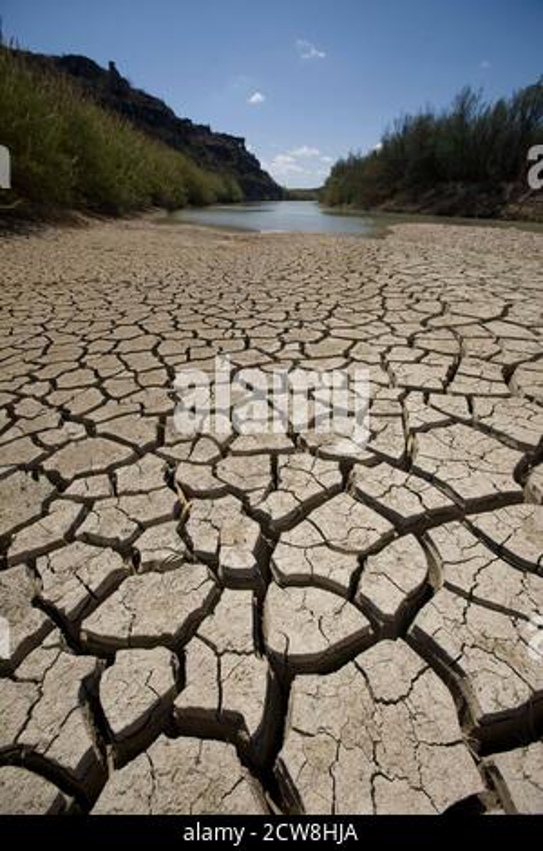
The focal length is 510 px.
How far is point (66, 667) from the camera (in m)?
0.797
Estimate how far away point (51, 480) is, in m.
0.883
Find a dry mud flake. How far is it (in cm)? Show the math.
Position in the image: (375, 739)
Endpoints: (285, 739), (462, 741)
Size in pixels = sqrt((462 - 285)**2 + (741 - 739)**2) = 177 px
Real size ~ 27.0 cm
Depth = focal length * real size / size in pixels = 510 * 27.0 / 177 = 77.8 cm
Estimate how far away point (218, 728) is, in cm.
78.2
